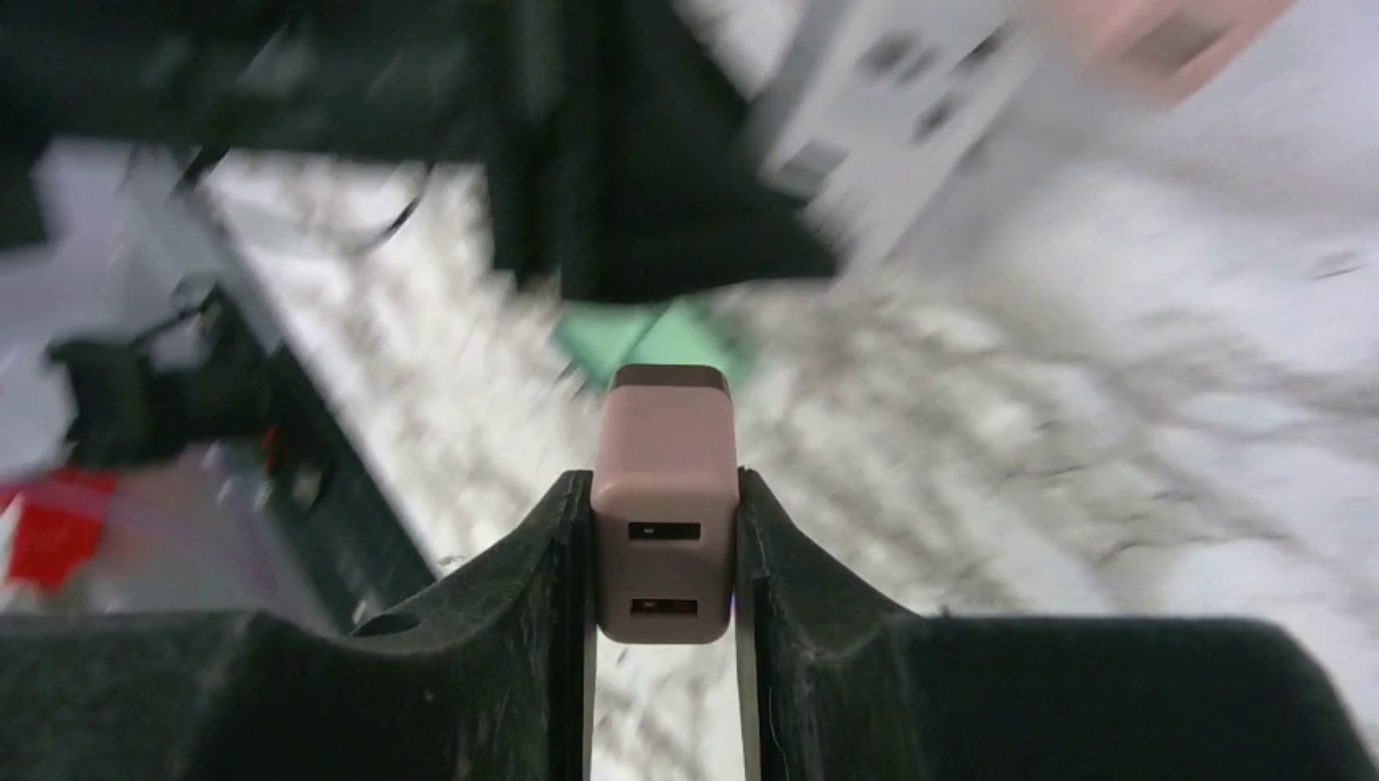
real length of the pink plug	5.5 cm
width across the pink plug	2.4 cm
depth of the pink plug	12.8 cm
